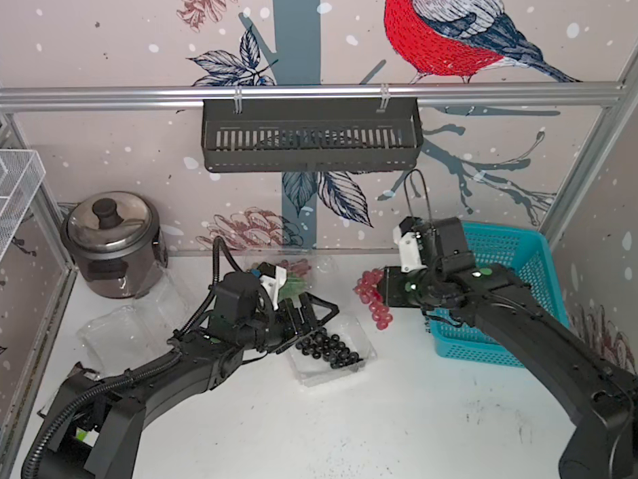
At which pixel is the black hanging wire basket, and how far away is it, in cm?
(261, 138), 108.3 cm
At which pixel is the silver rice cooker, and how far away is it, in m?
(116, 242), 1.015 m
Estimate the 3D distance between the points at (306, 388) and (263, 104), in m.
0.565
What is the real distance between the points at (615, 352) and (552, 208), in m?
0.369
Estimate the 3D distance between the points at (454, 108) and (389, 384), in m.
0.577
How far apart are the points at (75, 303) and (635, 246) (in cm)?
116.8
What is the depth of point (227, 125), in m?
0.959
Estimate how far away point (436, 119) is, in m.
1.018
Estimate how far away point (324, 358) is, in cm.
101.7
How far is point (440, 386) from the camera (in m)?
1.006
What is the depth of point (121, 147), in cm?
106.7
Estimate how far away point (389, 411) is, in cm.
96.0
